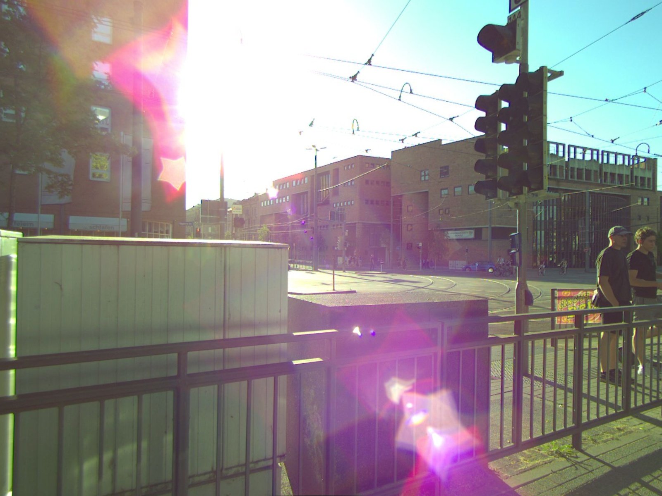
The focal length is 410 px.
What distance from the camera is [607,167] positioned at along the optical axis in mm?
73729

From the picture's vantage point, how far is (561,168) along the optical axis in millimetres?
68888

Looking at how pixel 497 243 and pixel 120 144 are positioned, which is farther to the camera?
pixel 497 243

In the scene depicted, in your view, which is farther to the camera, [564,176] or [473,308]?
[564,176]

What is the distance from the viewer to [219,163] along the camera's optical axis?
3233 centimetres

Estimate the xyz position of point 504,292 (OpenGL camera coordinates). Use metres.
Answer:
(7.37, -1.83, -17.47)

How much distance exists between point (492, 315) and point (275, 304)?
6.19 metres

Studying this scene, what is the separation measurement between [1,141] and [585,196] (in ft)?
245

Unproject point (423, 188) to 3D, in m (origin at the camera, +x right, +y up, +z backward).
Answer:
(16.39, 10.11, -72.69)

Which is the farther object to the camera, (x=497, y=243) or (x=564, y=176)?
(x=564, y=176)

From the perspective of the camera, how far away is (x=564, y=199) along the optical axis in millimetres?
66084

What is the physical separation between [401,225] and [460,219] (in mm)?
12290

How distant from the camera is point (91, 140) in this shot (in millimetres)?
12466

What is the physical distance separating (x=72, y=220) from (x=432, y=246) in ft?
163

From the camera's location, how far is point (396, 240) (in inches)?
2746

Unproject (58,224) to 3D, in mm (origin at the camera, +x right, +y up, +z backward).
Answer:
(-16063, 1354, -23641)

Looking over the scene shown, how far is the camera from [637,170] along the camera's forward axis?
77.1m

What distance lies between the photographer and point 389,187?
7797cm

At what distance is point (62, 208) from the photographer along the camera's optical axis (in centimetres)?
2380

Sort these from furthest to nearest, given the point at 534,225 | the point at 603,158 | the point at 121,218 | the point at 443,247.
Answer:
the point at 603,158 → the point at 534,225 → the point at 443,247 → the point at 121,218

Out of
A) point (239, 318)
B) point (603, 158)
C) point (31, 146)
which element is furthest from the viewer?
point (603, 158)

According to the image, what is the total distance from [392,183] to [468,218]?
57.3 feet

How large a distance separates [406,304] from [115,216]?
20.4 metres
